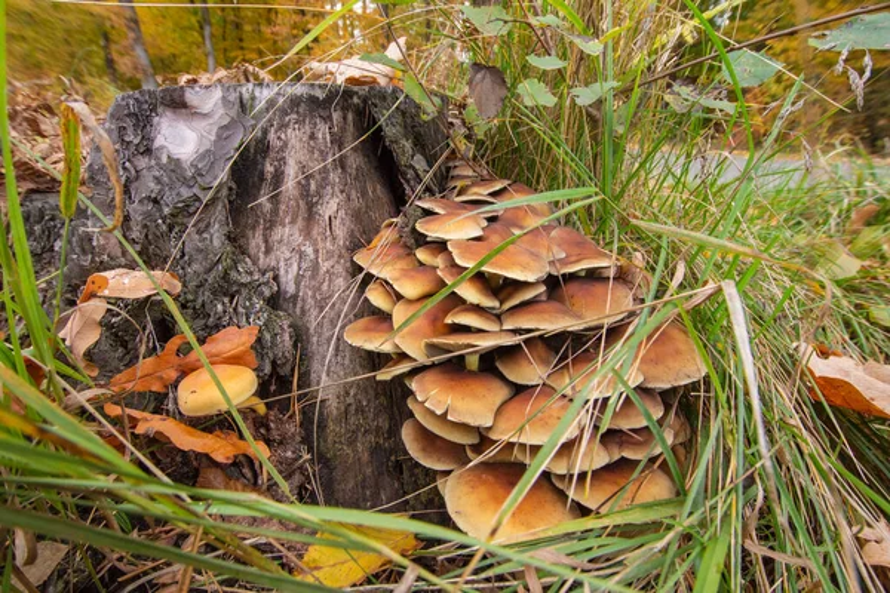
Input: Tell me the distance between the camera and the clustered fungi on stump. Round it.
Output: 29 centimeters or so.
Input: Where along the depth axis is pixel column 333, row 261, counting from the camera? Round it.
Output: Roughly 34 centimeters.
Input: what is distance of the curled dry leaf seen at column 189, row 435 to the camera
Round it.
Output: Approximately 27 centimeters.
